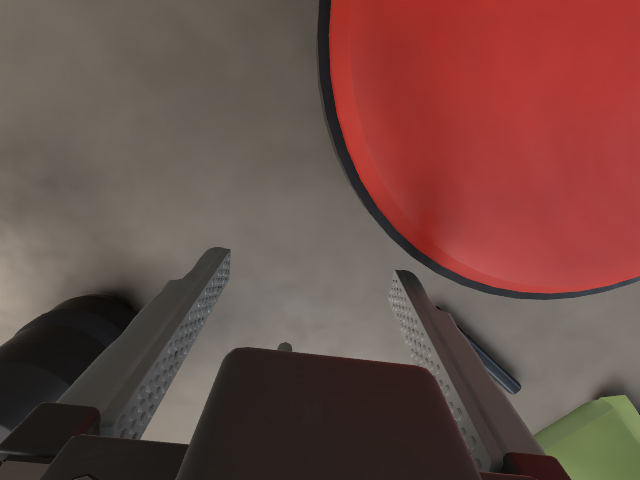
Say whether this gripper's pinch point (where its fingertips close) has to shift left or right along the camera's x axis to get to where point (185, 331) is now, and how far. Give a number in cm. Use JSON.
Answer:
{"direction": "left", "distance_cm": 3.9}

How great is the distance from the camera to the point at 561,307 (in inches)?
10.31

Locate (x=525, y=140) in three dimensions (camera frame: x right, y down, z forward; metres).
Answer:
(0.073, -0.035, 0.118)

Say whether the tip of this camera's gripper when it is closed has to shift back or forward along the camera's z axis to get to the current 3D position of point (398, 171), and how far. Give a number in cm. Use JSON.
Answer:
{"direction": "back", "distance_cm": 4.7}

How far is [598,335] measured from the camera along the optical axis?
271mm

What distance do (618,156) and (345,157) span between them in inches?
3.90

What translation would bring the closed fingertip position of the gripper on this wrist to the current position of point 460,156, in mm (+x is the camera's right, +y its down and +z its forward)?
(54, -47, -49)

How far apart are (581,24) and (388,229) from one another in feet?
0.300

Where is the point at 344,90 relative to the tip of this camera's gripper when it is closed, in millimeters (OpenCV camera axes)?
(13, -70, -51)

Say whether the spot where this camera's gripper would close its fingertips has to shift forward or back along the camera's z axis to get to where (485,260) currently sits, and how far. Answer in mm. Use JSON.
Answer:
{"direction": "back", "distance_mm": 34}

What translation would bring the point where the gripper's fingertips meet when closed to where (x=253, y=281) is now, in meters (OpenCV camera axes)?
(-0.044, 0.013, 0.076)

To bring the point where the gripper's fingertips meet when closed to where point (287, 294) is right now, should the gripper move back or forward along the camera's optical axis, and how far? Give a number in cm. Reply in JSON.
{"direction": "forward", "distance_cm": 8.0}

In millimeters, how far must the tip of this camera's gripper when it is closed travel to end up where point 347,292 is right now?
89

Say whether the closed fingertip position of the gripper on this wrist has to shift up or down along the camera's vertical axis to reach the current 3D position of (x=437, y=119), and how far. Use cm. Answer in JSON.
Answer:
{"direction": "up", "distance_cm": 5.9}

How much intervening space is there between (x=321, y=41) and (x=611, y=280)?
0.152 meters

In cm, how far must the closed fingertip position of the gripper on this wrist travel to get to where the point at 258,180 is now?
8.7

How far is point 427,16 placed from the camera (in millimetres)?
105

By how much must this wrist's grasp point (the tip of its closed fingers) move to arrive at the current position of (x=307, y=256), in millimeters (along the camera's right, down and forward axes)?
(-5, -5, 72)

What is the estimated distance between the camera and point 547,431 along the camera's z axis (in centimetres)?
29.7

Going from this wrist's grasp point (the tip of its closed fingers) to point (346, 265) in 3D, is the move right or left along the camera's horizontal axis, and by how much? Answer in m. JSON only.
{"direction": "right", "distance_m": 0.024}
